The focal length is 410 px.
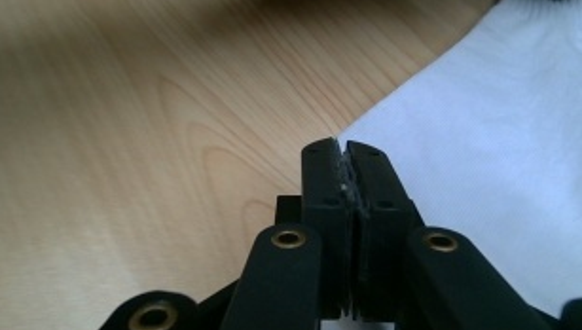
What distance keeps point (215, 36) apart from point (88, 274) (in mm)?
119

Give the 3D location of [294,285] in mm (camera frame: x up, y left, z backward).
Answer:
(-18, -1, -61)

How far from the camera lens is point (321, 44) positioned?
19.5cm

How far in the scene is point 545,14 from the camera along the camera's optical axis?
0.194 metres

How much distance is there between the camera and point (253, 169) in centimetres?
16.1

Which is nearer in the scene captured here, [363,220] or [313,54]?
[363,220]

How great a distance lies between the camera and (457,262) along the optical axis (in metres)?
0.066

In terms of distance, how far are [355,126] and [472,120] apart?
4.8cm

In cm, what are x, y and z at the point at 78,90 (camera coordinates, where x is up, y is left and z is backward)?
(3.4, 9.5, -18.7)

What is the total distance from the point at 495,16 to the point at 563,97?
0.054m

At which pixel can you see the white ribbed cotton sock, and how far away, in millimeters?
(531, 152), 156 millimeters

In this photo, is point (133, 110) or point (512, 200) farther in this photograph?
point (133, 110)

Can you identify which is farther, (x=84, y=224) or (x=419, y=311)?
(x=84, y=224)

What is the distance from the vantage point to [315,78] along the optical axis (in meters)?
0.184

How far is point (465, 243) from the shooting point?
70 millimetres

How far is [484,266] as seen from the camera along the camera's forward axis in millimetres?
64

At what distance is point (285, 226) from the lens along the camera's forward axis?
76 millimetres

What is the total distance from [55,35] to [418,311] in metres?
0.214
